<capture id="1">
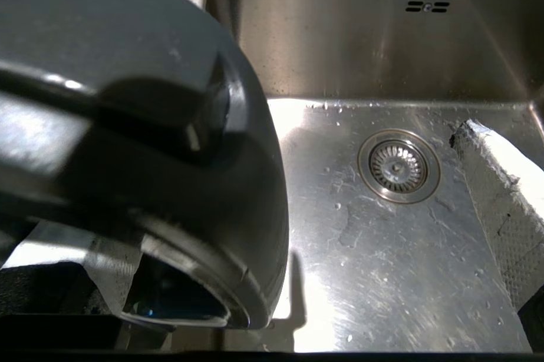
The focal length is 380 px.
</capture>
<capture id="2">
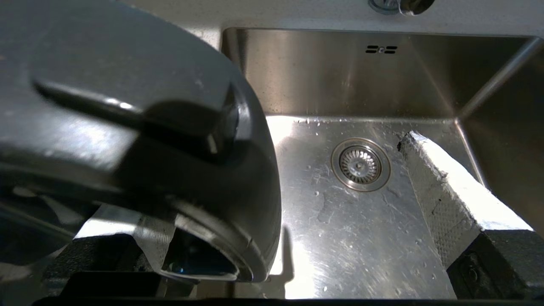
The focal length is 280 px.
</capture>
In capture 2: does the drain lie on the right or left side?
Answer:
Right.
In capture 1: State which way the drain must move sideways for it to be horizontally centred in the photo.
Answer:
Left.
